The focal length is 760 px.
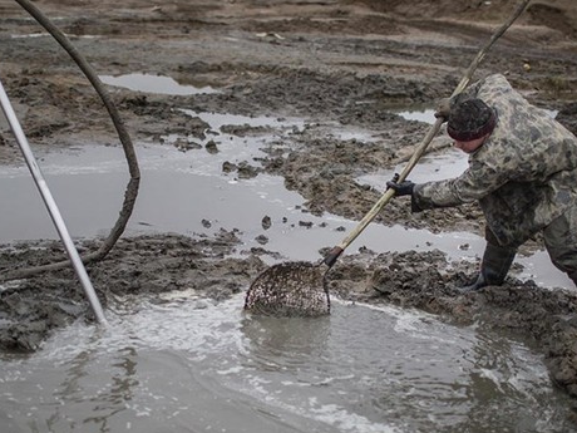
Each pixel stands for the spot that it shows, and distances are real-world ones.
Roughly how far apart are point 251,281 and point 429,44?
1483 cm

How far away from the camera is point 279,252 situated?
19.8ft

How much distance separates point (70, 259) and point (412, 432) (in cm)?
231

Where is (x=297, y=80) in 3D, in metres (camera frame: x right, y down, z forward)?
(0.14, -2.14, 12.28)

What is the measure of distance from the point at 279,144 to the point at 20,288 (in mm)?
4571

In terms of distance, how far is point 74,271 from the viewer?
5044mm

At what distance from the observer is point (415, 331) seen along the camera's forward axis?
4872mm

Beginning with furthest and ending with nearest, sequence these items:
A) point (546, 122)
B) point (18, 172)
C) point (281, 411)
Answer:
point (18, 172)
point (546, 122)
point (281, 411)

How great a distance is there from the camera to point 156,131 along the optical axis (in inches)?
364

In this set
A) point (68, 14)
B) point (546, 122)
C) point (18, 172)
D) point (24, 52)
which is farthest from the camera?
point (68, 14)

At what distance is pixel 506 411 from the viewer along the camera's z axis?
13.4ft

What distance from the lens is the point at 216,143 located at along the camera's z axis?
891 cm

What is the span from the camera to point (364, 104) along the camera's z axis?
38.1 feet

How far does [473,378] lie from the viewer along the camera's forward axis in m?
4.38

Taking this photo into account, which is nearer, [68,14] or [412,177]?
[412,177]

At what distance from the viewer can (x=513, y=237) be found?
16.1 ft

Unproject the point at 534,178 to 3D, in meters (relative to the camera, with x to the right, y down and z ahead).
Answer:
(1.46, -0.22, 4.69)

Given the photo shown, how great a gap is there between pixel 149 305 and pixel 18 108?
5.54 meters

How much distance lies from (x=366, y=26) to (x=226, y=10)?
15.4 ft

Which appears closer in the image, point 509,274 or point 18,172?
point 509,274

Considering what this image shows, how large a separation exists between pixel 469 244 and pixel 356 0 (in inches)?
881

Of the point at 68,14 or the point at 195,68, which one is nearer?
the point at 195,68

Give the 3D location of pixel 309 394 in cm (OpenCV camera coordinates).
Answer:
(11, 96, 410)
